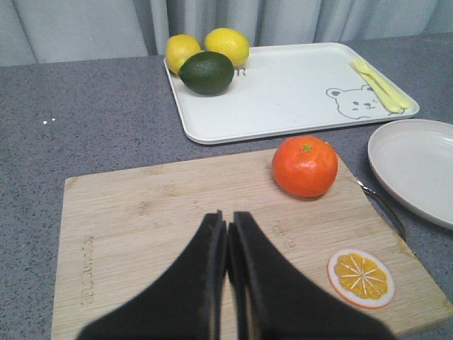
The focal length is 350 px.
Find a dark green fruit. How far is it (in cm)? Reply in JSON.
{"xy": [207, 72], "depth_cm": 51.8}
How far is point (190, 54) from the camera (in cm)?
56.0
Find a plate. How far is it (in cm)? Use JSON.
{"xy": [411, 150], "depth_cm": 48.3}
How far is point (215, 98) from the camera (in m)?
0.554
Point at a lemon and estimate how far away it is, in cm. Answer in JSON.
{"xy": [227, 42], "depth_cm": 58.8}
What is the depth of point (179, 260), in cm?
8.6
